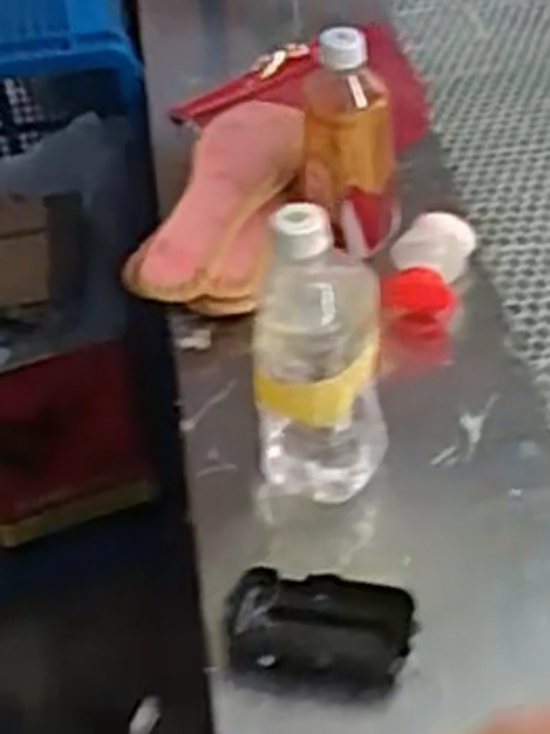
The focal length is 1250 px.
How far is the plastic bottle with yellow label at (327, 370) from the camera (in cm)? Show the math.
Opposite edges: (309, 202), (326, 503)
Actual span: about 18.6 cm
Span in pixels = sqrt((326 - 309)^2 + (503 - 202)^2) = 301 px
Distance = focal length * actual span / span in pixels = 1250 * 18.6 / 301 = 77.2 cm
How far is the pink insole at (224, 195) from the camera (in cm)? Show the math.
Opposite edges: (253, 101), (185, 304)
Actual span: about 16.8 cm
Span in pixels = sqrt((253 - 185)^2 + (304 - 101)^2) = 214 px
Distance = focal length * actual span / span in pixels = 1250 * 16.8 / 214 = 98.1 cm
